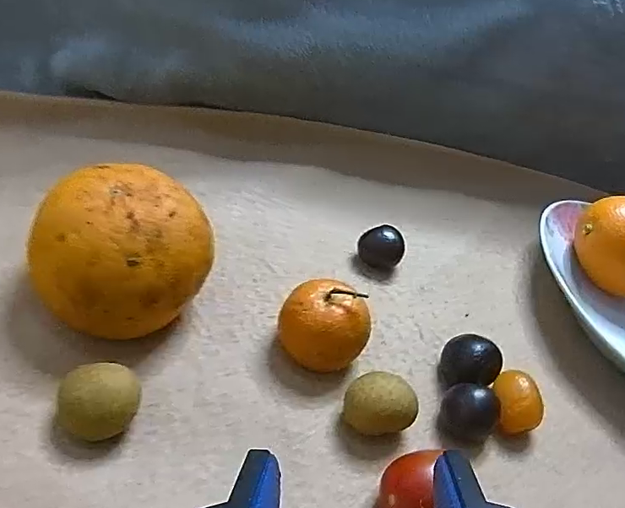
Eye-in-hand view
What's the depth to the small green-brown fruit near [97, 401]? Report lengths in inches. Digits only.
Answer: 6.0
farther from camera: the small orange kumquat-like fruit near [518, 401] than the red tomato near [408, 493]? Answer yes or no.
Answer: yes
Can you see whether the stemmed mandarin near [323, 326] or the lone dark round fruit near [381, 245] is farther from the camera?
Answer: lone dark round fruit
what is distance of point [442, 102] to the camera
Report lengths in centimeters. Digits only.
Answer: 31.1
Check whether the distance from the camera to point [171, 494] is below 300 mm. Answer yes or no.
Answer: yes
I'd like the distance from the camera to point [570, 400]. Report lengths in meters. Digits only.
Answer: 0.225
